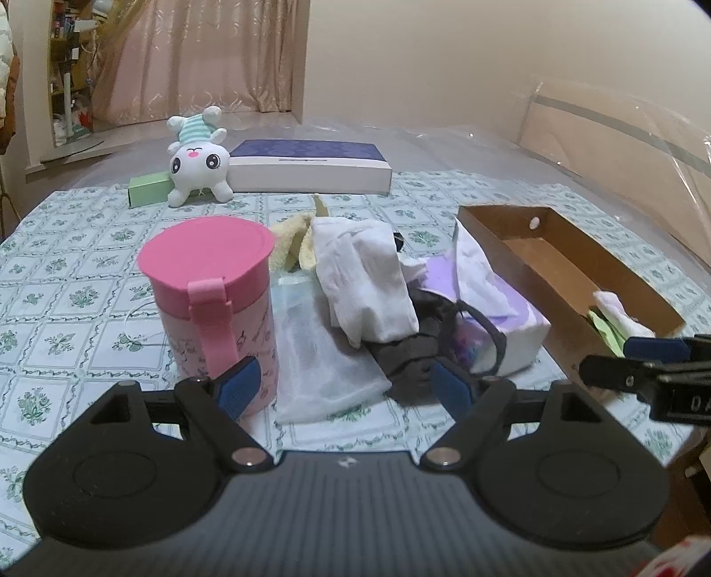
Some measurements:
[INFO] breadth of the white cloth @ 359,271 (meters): 0.067
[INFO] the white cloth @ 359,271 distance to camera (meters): 0.272
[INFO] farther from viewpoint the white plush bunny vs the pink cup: white plush bunny
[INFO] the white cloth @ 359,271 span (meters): 0.111
